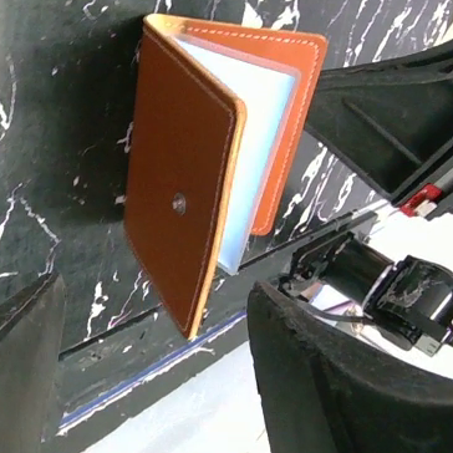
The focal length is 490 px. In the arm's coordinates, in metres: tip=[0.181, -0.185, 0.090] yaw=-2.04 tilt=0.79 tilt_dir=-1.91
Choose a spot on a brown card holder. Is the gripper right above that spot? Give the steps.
Brown card holder: at (188, 126)
Going straight down, the gripper lands at: (17, 167)
Offset right in the picture: about 0.041 m
Offset up in the picture: about 0.024 m
Picture right, in the arm's axes = (cos(yaw), sin(yaw)) = (cos(-2.04), sin(-2.04)) = (-0.452, -0.892)
Picture up, in the arm's axes = (-sin(yaw), cos(yaw)) = (0.892, -0.452)
Move = offset right * picture right + offset up * picture up = 0.041 * (-0.452, -0.892) + 0.024 * (0.892, -0.452) = (0.003, -0.047) m
Target = tip + move = (0.181, -0.185) + (0.003, -0.047) = (0.184, -0.232) m
Distance to move = sqrt(0.003^2 + (-0.047)^2) = 0.047 m
Lined up (within 0.02 m)? 0.047 >= 0.02, so no
